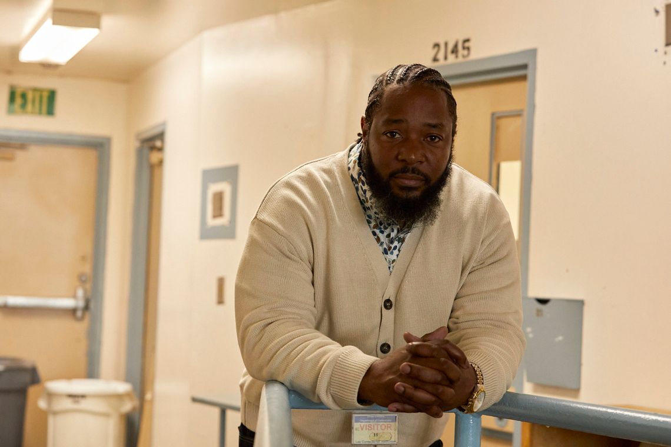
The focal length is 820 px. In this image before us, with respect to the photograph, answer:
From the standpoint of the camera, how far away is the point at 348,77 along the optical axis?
12.1ft

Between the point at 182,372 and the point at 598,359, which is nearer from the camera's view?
the point at 598,359

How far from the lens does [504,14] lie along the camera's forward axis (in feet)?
9.84

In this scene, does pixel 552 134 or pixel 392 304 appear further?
pixel 552 134

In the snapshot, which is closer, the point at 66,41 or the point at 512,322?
the point at 512,322

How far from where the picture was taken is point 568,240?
272 cm

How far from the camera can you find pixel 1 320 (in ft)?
18.6

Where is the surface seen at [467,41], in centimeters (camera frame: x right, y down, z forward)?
(50, -69, 313)

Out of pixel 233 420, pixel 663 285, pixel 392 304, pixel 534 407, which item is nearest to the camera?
pixel 534 407

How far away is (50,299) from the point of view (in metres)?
5.83

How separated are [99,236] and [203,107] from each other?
1.79m

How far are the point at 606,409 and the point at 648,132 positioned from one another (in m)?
1.53

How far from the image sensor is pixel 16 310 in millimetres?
5746

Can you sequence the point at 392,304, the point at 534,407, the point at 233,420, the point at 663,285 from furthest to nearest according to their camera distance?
the point at 233,420
the point at 663,285
the point at 392,304
the point at 534,407

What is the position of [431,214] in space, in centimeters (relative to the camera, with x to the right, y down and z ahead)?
(18, -2, 155)

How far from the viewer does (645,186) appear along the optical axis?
2.48m

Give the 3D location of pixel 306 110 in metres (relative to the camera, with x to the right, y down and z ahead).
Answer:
(-0.14, -0.54, 3.92)

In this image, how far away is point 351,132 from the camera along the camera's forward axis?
3.66 m

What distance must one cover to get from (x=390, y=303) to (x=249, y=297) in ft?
0.88

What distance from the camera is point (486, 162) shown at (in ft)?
10.4

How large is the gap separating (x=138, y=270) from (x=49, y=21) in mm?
2020

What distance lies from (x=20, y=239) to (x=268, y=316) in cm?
488

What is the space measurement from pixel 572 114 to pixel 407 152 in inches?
56.6
